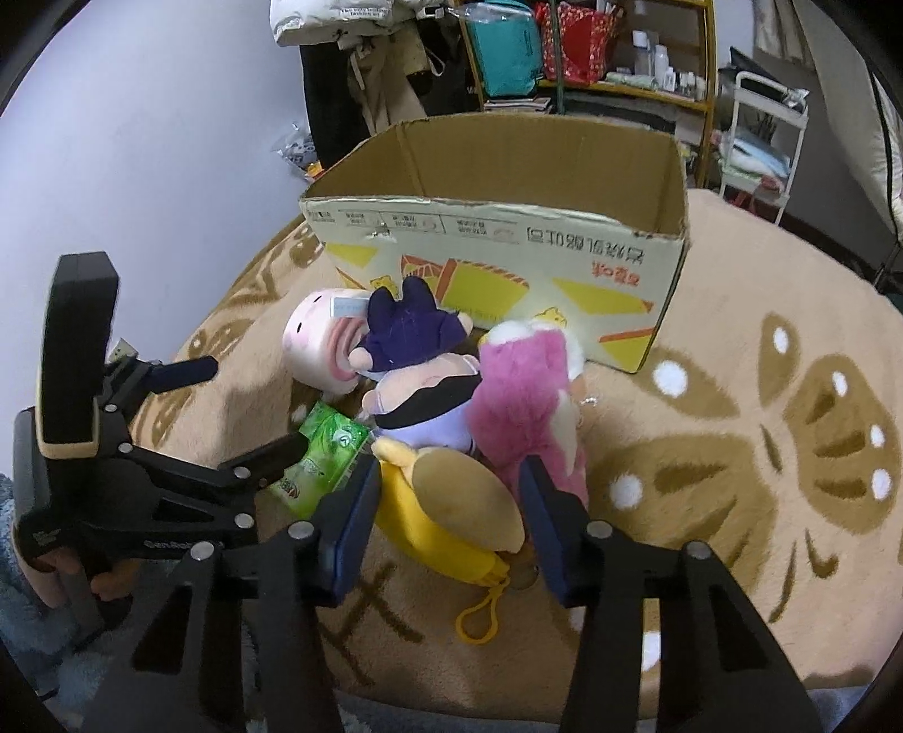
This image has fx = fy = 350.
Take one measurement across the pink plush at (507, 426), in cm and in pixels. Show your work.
True size ≈ 4.8 cm
Edges: (471, 433), (576, 415)
Size in the image = √((576 - 471)² + (433 - 415)²) = 107 px
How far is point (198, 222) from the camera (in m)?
0.825
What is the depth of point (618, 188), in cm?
23.0
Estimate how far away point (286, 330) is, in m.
0.239
